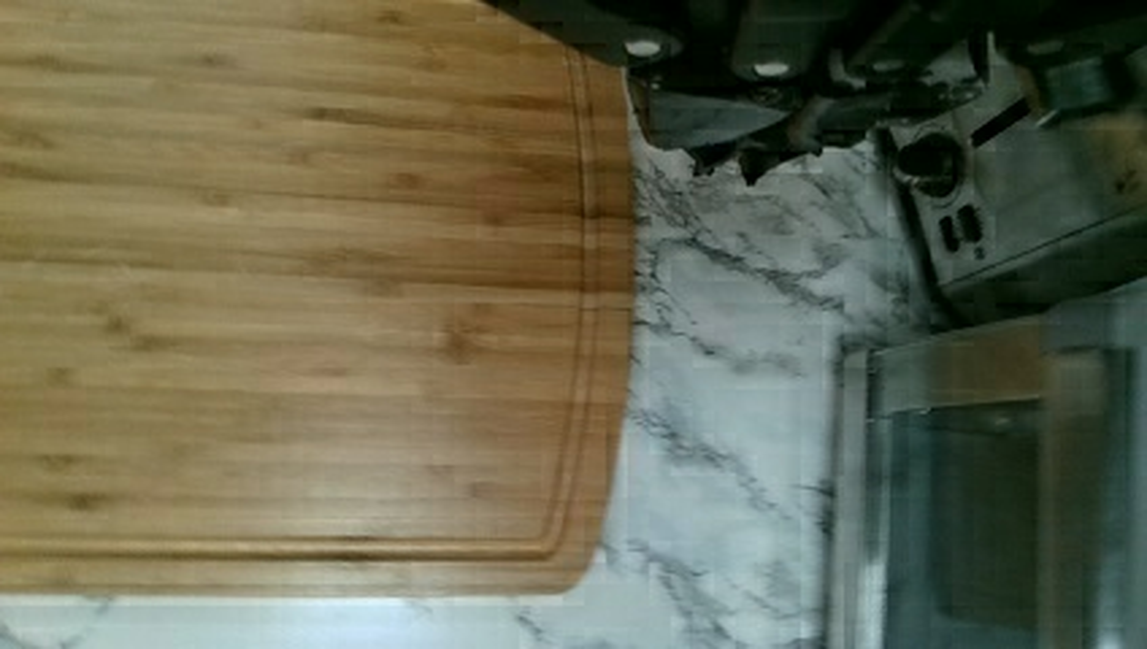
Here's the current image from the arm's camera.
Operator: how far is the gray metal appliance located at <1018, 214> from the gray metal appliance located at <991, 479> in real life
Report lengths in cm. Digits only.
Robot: 11.2
